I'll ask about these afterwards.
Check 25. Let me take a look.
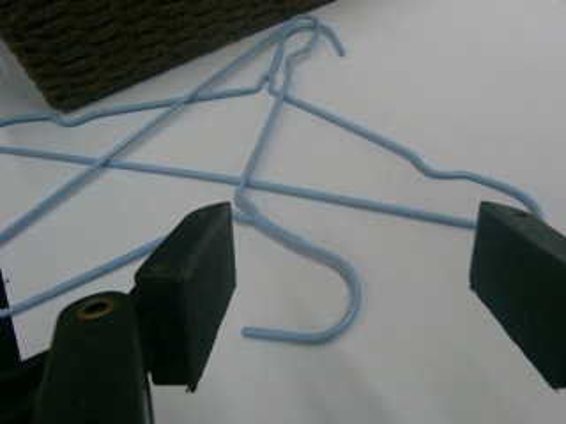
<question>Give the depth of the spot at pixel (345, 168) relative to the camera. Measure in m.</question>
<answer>Its depth is about 0.247 metres.</answer>
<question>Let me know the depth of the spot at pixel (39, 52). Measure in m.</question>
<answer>0.279 metres from the camera.</answer>
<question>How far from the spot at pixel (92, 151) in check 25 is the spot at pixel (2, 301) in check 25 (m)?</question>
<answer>Approximately 0.113 metres.</answer>
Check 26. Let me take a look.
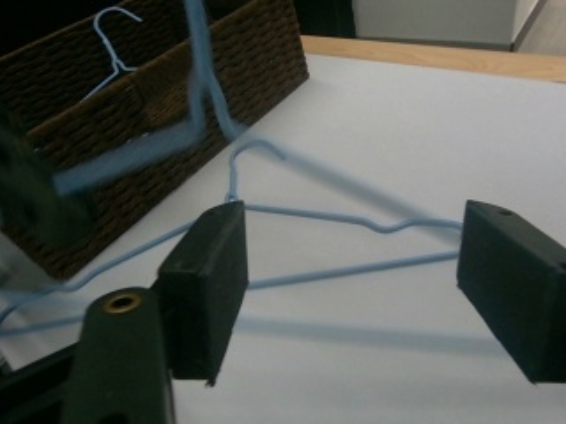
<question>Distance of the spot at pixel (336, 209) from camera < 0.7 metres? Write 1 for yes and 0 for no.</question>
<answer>1</answer>
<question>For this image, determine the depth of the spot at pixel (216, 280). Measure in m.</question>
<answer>Maybe 0.076 metres.</answer>
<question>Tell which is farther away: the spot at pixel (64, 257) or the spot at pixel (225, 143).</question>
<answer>My answer is the spot at pixel (225, 143).</answer>
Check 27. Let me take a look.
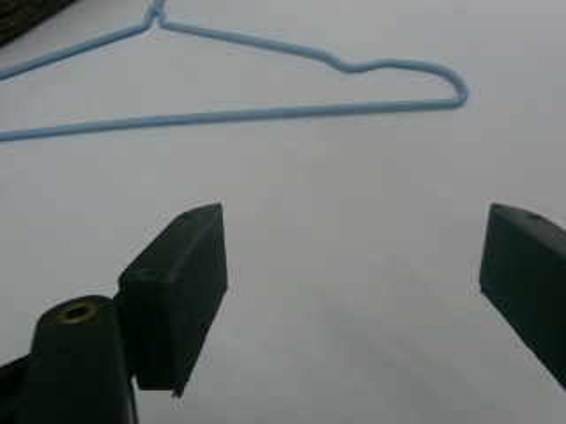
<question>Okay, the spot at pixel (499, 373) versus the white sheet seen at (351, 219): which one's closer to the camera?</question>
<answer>The spot at pixel (499, 373), by the look of it.</answer>
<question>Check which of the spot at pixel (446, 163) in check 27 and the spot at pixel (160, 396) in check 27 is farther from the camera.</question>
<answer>My answer is the spot at pixel (446, 163) in check 27.</answer>
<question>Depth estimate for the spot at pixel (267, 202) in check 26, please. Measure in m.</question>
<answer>The camera is 0.358 metres from the spot at pixel (267, 202) in check 26.</answer>
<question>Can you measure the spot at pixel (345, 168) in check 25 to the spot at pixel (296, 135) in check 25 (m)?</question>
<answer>About 0.047 metres, straight-line.</answer>
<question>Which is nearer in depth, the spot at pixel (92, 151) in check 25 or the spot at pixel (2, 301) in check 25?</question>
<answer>The spot at pixel (2, 301) in check 25, by the look of it.</answer>
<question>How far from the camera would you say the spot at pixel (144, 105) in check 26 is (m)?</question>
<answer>Depth: 0.356 metres.</answer>
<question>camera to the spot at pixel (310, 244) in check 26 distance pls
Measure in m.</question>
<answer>Maybe 0.310 metres.</answer>
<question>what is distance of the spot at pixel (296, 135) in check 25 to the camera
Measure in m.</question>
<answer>0.271 metres.</answer>
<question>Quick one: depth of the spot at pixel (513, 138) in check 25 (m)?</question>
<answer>0.244 metres or so.</answer>
